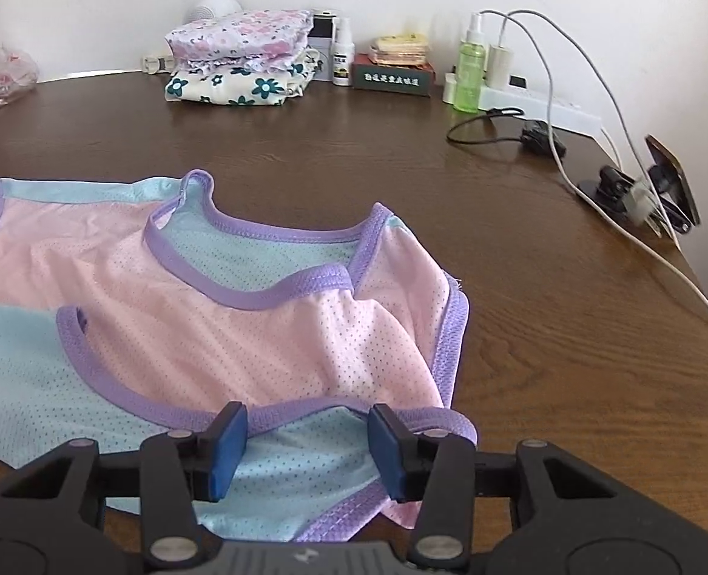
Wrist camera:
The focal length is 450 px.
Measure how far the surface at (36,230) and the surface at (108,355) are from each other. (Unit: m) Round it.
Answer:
0.16 m
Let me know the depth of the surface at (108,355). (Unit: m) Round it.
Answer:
0.16 m
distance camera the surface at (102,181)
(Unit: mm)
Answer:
308 mm
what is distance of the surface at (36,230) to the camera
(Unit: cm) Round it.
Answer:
25 cm
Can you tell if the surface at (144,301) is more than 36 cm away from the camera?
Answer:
no
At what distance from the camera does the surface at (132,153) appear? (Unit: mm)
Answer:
352 mm
